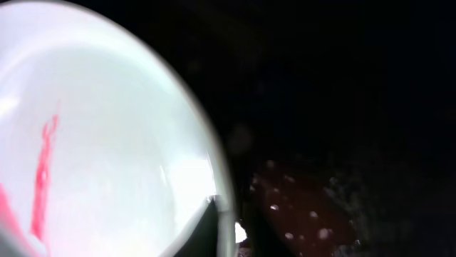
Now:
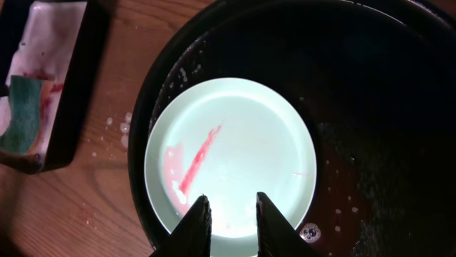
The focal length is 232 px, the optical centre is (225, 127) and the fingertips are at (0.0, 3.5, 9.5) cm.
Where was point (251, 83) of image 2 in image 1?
[87, 14]
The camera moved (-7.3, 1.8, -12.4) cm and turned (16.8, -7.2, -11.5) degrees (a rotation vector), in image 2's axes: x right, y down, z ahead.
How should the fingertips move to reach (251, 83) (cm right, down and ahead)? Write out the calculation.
In image 1: (87, 14)
Lens distortion: small
Corrected for the turn = (87, 14) rotated by (-16.8, 7.2, 11.5) degrees = (150, 75)
Disparity in x = 150 - 251 = -101 px
Pixels from centre = 150 - 225 = -75 px
Depth = (focal length * move right - pixels from centre * move ahead) / disparity = (232 * (-7.3) - (-75) * (-12.4)) / (-101) = (-1693.6 - 930) / (-101) = -2623.6 / (-101) = 26.0 cm
Right of the camera = (x - centre x) * depth / focal length = (251 - 225) * 26.0 / 232 = 2.9 cm
Down from the camera = (y - centre y) * depth / focal length = (83 - 127) * 26.0 / 232 = -4.9 cm
From the fingertips = (right, down, depth) - fingertips = (2.9, -4.9, 26.0) - (0.0, 3.5, 9.5) = (2.9, -8.4, 16.5) cm
Between the fingers? no
